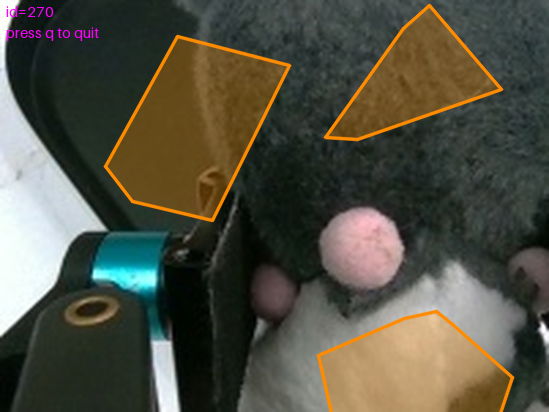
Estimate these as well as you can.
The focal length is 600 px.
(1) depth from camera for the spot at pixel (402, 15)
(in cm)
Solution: 6.4
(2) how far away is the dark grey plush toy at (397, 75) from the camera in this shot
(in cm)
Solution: 6.4
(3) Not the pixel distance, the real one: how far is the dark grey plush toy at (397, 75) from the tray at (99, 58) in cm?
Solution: 29.7
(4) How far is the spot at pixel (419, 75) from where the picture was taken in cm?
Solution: 6.4
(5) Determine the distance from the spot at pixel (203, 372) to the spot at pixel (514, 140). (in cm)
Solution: 4.7
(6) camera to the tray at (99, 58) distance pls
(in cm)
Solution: 33.2
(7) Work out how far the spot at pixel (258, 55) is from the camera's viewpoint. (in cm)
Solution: 6.9
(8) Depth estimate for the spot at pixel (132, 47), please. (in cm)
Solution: 33.3
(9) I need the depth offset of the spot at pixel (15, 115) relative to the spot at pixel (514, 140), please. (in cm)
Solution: 25.7
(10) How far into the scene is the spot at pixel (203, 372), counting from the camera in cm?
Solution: 7.6
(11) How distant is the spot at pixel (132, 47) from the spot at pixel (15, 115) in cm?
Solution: 7.1
